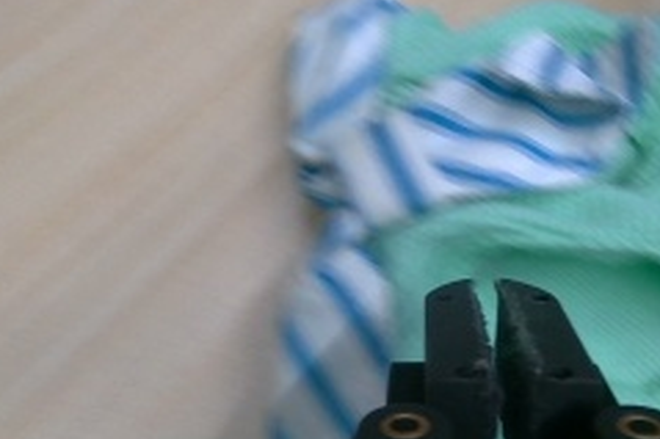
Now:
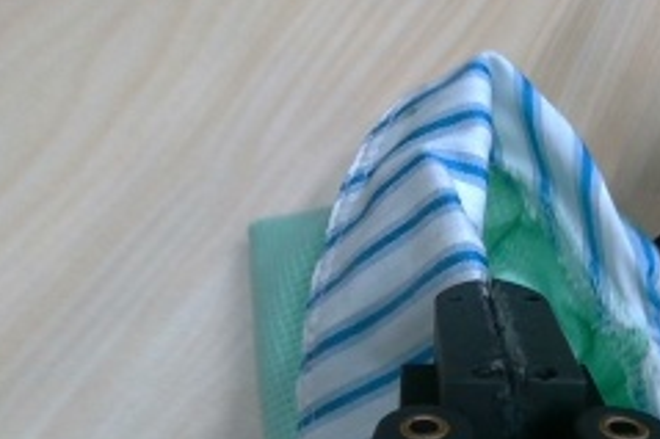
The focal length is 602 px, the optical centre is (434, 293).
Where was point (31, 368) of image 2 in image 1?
[200, 136]
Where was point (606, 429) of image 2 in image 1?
on the gripper
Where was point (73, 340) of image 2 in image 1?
[241, 114]
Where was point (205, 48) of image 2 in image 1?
out of view
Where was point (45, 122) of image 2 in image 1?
out of view
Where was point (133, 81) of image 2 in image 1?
out of view
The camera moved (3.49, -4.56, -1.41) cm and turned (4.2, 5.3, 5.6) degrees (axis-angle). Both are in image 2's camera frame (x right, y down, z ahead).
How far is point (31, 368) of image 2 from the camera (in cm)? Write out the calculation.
Same point in image 1: (200, 136)
Lens distortion: small
Corrected for the turn = (200, 136) rotated by (-4.2, -5.3, -5.6) degrees = (125, 203)
Shift in y = 203 - 368 = -165 px
Pixels from centre = 203 - 293 = -90 px
Depth = (focal length · move down - pixels from centre · move ahead) / shift = (602 · (-4.56) - (-90) · (-1.41)) / (-165) = (-2745.12 - 126.9) / (-165) = -2872.02 / (-165) = 17.4 cm
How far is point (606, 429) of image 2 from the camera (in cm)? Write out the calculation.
Same point in image 1: it moves with the camera, so can't triangulate
Depth by eye ≈ 7.2 cm
